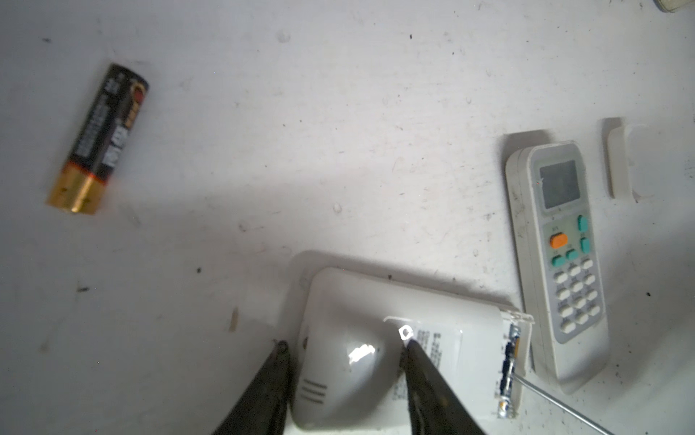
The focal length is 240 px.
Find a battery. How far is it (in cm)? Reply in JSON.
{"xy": [100, 142], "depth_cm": 7.2}
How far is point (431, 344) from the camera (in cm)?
10.1
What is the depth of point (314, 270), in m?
0.103
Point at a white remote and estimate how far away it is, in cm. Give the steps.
Pixel: (546, 173)
Opposite edges: (541, 145), (577, 388)
Size in pixels = √((577 − 541)² + (388 − 145)²) = 246 px
Physical size ≈ 13.4 cm
Depth = focal length × physical size ÷ size in pixels = 240 × 13.4 ÷ 246 = 13.1 cm
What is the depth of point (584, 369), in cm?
14.6
